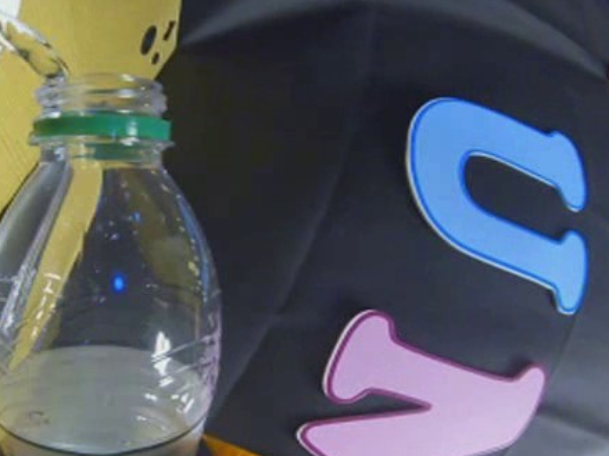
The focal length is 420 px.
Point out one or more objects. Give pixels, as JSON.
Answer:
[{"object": "water bottle", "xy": [97, 329]}]

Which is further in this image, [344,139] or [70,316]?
[344,139]

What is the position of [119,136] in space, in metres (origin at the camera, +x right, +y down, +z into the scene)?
(-0.040, -0.025, 0.089)

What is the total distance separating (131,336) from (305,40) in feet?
2.014

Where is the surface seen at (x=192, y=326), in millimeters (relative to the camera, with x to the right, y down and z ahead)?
(-27, 27, 95)

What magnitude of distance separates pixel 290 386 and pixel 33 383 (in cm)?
40.3

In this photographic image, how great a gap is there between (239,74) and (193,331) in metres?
0.589

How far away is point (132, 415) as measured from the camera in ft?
0.273

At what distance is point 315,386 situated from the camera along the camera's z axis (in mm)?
446

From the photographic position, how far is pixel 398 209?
55.6 centimetres

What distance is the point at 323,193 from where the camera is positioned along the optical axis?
1.829 feet

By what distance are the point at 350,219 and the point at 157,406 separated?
0.473 m

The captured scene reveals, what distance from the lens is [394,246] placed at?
1.769 ft

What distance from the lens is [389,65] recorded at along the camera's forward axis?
592 mm

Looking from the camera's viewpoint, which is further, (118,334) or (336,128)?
(336,128)

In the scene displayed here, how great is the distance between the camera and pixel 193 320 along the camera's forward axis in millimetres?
95

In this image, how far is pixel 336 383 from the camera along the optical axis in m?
0.451

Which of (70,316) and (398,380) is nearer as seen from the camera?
(70,316)
